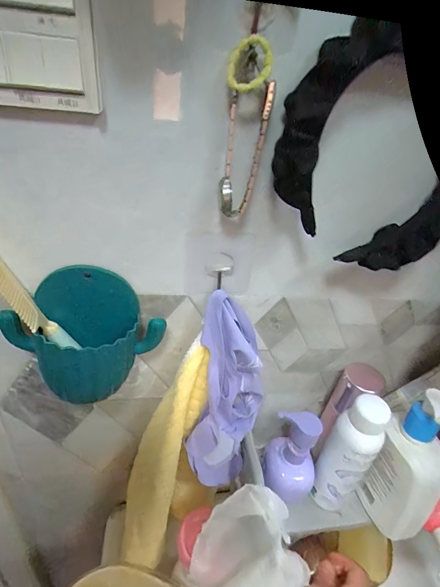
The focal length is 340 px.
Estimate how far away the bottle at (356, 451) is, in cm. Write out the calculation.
Opposite edges: (379, 396), (321, 507)
Real size: about 14.0 cm
Size in pixels = sqrt((379 - 321)^2 + (507 - 396)^2) = 125 px
Depth = focal length * real size / size in pixels = 340 * 14.0 / 125 = 38.1 cm
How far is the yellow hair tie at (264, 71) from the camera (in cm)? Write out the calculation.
Opposite edges: (249, 35), (249, 92)
Real size: about 3.7 cm
Size in pixels = 92 - 35 = 57 px
Depth = focal length * real size / size in pixels = 340 * 3.7 / 57 = 22.1 cm
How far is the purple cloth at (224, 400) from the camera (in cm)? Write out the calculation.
Opposite edges: (233, 300), (206, 486)
Real size: about 19.7 cm
Size in pixels = sqrt((233 - 206)^2 + (486 - 300)^2) = 188 px
Depth = focal length * real size / size in pixels = 340 * 19.7 / 188 = 35.6 cm
